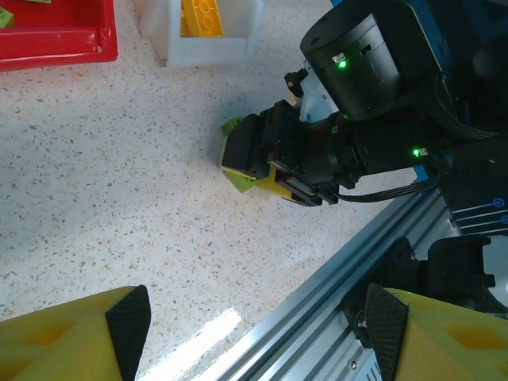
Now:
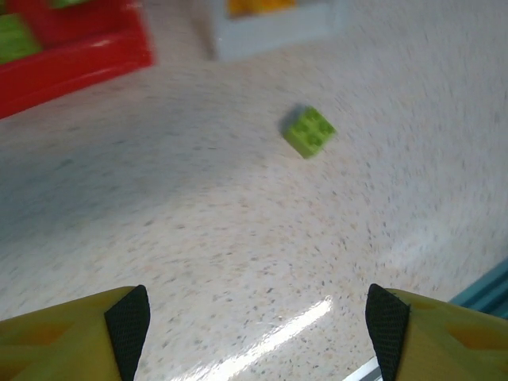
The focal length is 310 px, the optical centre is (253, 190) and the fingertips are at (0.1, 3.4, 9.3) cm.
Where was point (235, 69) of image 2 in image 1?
[177, 76]
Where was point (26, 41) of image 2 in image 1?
[2, 17]
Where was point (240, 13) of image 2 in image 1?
[185, 34]
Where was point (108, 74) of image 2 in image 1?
[75, 59]
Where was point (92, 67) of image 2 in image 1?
[62, 51]
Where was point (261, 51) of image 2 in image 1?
[199, 63]
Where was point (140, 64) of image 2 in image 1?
[106, 57]
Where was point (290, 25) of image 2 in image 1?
[219, 49]
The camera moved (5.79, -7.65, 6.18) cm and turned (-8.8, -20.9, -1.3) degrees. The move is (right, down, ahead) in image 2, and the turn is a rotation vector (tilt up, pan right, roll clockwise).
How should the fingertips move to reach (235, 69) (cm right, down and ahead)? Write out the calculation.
In image 1: (177, 76)
Lens distortion: small
Without the rotation = (177, 76) rotated by (8.8, 20.9, 1.3) degrees = (294, 20)
Shift in x = 294 − 235 = 59 px
Pixels from centre = 294 − 253 = 41 px
Depth = (focal length × move right − pixels from centre × move ahead) / shift = (310 × 5.79 − 41 × 6.18) / 59 = (1794.9 − 253.38) / 59 = 1541.52 / 59 = 26.1 cm
Right of the camera = (x − centre x) × depth / focal length = (235 − 253) × 26.1 / 310 = -1.5 cm
Down from the camera = (y − centre y) × depth / focal length = (69 − 190) × 26.1 / 310 = -10.2 cm
From the fingertips = (right, down, depth) − fingertips = (-1.5, -10.2, 26.1) − (0.1, 3.4, 9.3) = (-1.6, -13.6, 16.8) cm
Between the fingers? no
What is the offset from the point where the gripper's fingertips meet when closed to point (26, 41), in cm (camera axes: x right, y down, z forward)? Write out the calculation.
In image 1: (2, 17)
Lens distortion: small
Without the rotation = (2, 17) rotated by (8.8, 20.9, 1.3) degrees = (142, -13)
Shift in x = 142 − 26 = 116 px
Pixels from centre = 142 − 253 = -111 px
Depth = (focal length × move right − pixels from centre × move ahead) / shift = (310 × 5.79 − (-111) × 6.18) / 116 = (1794.9 − (-685.98)) / 116 = 2480.88 / 116 = 21.4 cm
Right of the camera ≈ -15.9 cm
Down from the camera ≈ -10.4 cm
From the fingertips = (right, down, depth) − fingertips = (-15.9, -10.4, 21.4) − (0.1, 3.4, 9.3) = (-16.0, -13.8, 12.1) cm
Between the fingers? no
